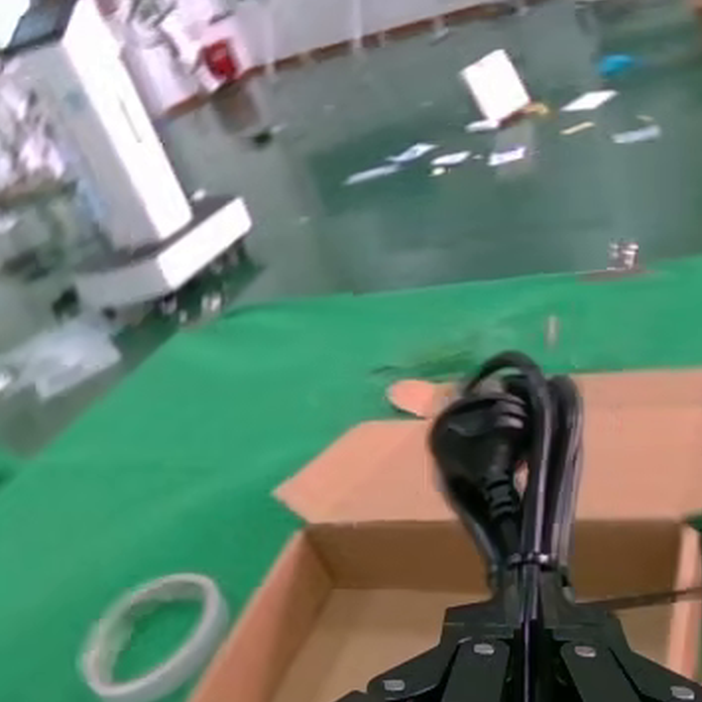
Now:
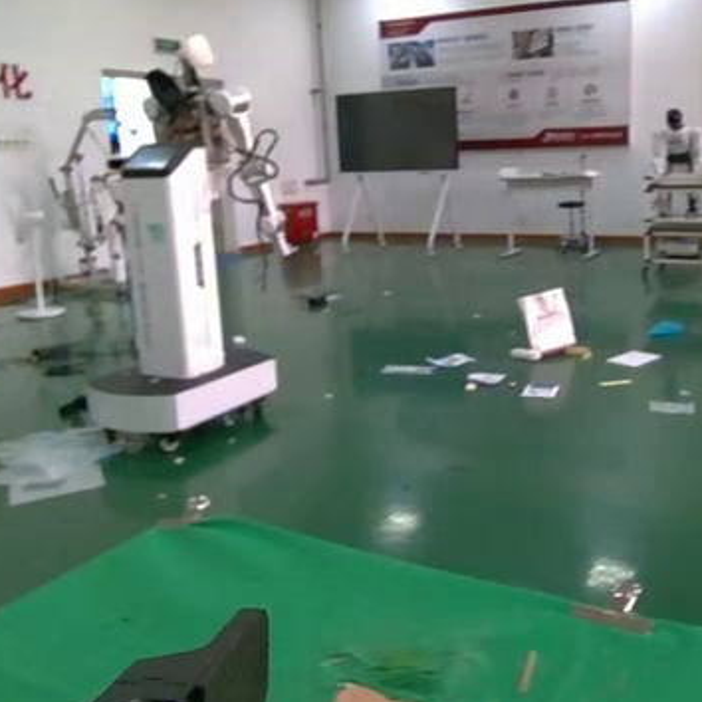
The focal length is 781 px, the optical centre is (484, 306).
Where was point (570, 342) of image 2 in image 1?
[523, 102]
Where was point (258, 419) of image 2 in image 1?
[244, 260]
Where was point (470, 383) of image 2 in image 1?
[437, 168]
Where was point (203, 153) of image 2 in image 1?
[89, 1]
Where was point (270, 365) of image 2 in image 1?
[238, 204]
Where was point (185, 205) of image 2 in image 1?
[91, 63]
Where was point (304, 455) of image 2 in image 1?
[299, 277]
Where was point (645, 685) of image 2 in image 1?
[656, 309]
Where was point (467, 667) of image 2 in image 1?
[495, 342]
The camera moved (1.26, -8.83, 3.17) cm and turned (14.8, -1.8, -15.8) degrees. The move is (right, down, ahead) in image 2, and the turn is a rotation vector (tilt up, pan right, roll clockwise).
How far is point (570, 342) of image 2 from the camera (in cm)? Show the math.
Same point in image 1: (523, 102)
Lens distortion: small
With the camera's turn undone = (523, 102) rotated by (-14.8, 1.8, 15.8) degrees = (571, 326)
Parallax in y = 326 - 342 = -16 px
Pixels from centre = 326 - 306 = 20 px
Depth = (focal length * move down - pixels from centre * move ahead) / parallax = (781 * (-8.83) - 20 * 3.17) / (-16) = (-6896.23 - 63.4) / (-16) = -6959.63 / (-16) = 435.0 cm
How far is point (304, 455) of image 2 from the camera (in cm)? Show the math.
Same point in image 1: (299, 277)
Lens distortion: small
With the camera's turn undone = (299, 277) rotated by (-14.8, 1.8, 15.8) degrees = (309, 431)
Parallax in y = 431 - 455 = -24 px
Pixels from centre = 431 - 306 = 125 px
Depth = (focal length * move down - pixels from centre * move ahead) / parallax = (781 * (-8.83) - 125 * 3.17) / (-24) = (-6896.23 - 396.25) / (-24) = -7292.48 / (-24) = 303.9 cm
